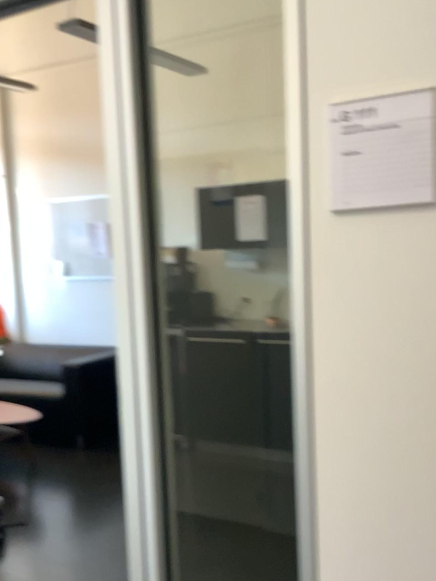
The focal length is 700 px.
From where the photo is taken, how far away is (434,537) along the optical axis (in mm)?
1368

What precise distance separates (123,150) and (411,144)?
706 mm

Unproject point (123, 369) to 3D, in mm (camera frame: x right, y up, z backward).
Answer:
(-238, -201, -1761)

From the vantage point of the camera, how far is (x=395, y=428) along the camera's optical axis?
1396 mm

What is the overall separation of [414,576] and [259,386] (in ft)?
10.5

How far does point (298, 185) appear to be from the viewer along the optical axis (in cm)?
145

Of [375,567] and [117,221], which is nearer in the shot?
[375,567]

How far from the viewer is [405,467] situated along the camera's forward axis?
1.39m

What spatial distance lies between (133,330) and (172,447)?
32 cm

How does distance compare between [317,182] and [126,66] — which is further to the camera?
[126,66]

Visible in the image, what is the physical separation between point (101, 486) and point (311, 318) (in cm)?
319

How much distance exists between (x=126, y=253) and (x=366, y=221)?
0.61m

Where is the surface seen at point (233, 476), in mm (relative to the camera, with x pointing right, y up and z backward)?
(97, -1148, -4255)

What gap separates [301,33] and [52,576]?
257 centimetres

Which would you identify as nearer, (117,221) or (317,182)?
(317,182)

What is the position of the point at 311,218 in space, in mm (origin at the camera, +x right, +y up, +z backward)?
(193, 149, -1453)

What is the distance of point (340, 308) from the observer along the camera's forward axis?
1.44 m

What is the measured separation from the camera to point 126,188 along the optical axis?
1.73 m

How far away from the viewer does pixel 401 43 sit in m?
1.34

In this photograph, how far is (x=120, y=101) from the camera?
5.59 feet

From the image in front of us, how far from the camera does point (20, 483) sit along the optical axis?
428 cm
